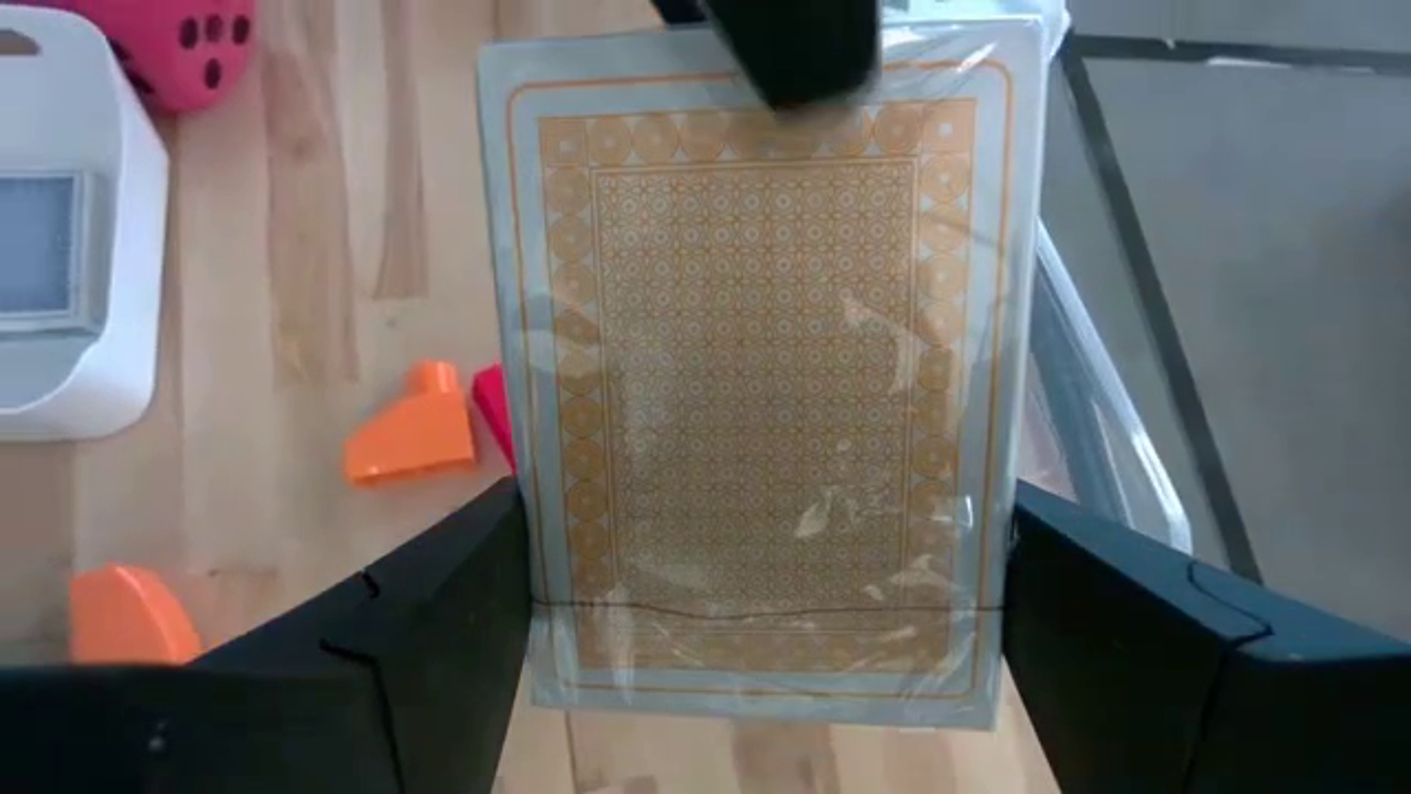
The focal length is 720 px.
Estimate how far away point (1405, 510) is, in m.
1.709
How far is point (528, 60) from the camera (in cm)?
8.4
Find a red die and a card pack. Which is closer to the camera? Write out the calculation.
Red die: pixel (190, 45), depth ≈ 38.1 cm
Card pack: pixel (759, 378), depth ≈ 9.0 cm
Depths: 9.0 < 38.1
Closer: card pack
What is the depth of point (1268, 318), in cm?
179.4
